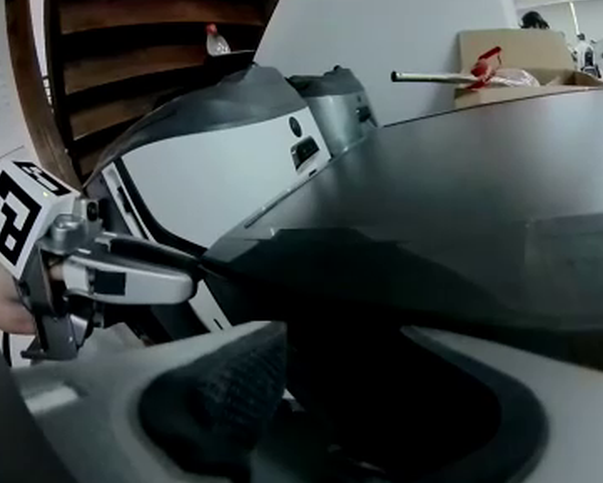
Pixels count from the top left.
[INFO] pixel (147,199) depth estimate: 0.494 metres.
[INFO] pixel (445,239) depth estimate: 0.122 metres.
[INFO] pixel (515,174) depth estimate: 0.133 metres.
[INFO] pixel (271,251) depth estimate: 0.176 metres.
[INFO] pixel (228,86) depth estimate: 0.443 metres.
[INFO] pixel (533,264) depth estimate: 0.090 metres.
